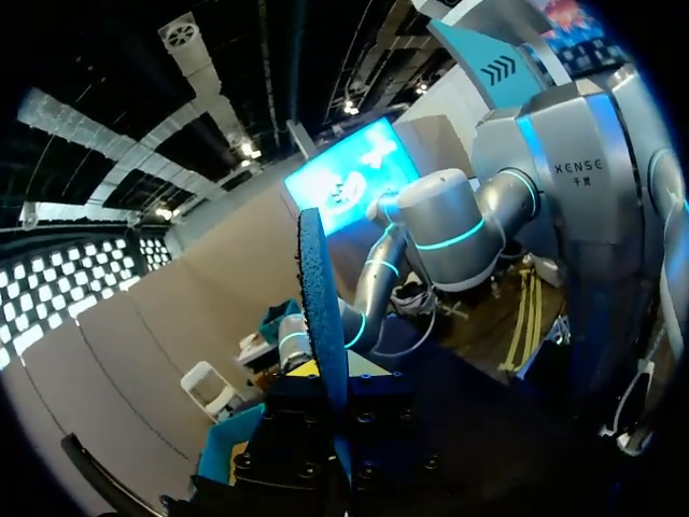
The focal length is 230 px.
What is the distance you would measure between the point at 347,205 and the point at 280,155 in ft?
21.834

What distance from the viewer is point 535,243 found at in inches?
15.59

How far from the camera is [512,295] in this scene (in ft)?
5.325

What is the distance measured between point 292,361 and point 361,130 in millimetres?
1686

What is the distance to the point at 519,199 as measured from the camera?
31.8cm

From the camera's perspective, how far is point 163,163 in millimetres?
4423

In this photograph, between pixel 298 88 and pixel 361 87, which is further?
pixel 361 87

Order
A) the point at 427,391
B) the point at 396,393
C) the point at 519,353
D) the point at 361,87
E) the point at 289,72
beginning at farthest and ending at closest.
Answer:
the point at 361,87 > the point at 289,72 > the point at 519,353 > the point at 427,391 > the point at 396,393

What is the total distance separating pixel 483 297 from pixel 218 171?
7.942 m

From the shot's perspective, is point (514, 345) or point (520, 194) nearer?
point (520, 194)

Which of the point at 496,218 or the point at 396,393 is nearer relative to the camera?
the point at 396,393

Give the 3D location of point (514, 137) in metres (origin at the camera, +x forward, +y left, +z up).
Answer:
(0.296, -0.333, 0.246)

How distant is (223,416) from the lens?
6.348 ft

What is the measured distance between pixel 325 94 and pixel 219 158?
13.234 feet

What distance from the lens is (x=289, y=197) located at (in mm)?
2178

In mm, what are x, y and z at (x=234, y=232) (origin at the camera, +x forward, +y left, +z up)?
(2225, 1158, 341)

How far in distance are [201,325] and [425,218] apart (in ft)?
9.049

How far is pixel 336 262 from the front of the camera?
2.300 m

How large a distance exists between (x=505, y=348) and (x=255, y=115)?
24.482 ft

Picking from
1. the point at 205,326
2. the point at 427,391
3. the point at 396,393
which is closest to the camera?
the point at 396,393

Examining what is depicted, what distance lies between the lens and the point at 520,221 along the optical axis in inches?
12.95

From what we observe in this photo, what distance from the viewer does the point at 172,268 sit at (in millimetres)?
2124

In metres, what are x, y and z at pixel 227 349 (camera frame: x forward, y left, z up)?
(2.450, 1.437, -1.068)
